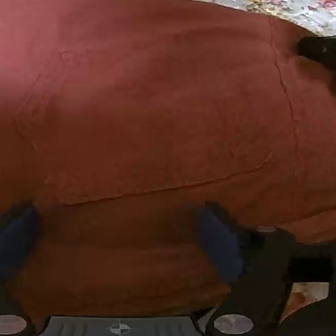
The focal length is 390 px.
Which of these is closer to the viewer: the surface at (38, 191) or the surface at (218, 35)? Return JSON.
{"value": "surface at (38, 191)"}
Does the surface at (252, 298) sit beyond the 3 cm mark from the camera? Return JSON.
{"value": true}
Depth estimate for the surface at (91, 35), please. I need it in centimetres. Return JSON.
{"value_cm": 21.2}
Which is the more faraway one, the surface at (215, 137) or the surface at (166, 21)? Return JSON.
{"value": "surface at (166, 21)"}
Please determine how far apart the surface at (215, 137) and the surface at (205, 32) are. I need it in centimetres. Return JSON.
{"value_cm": 8.8}
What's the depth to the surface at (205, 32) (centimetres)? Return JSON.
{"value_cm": 23.2}
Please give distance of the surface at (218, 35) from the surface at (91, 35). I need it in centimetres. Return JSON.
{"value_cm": 8.0}
